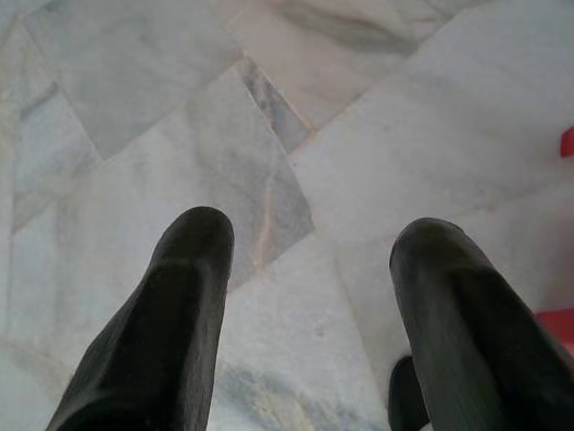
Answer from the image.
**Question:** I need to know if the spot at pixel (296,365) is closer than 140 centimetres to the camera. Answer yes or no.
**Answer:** Yes.

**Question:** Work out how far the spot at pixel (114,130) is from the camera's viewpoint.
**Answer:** 80.2 centimetres.

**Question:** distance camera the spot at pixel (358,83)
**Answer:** 72.8 centimetres.

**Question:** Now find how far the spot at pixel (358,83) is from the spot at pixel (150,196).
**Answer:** 40.0 centimetres.

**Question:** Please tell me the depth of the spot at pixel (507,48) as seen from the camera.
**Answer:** 70.0 centimetres.

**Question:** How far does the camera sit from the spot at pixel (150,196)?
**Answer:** 75.9 centimetres.

